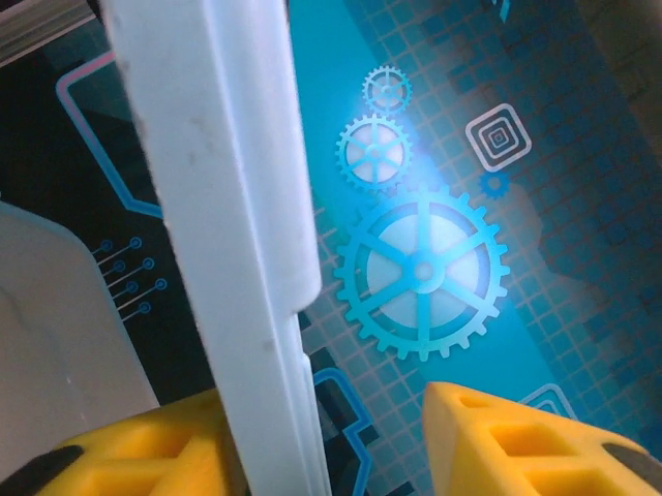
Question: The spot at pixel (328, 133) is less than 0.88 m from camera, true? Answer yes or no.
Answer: yes

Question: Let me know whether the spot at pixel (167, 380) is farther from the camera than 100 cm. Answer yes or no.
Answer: no

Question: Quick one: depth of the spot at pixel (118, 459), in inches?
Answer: around 2.4 in

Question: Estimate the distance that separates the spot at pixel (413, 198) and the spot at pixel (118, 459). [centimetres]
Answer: around 62.2 cm

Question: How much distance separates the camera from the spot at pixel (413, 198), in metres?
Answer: around 0.651 m

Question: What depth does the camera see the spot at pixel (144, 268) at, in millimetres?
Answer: around 615 mm

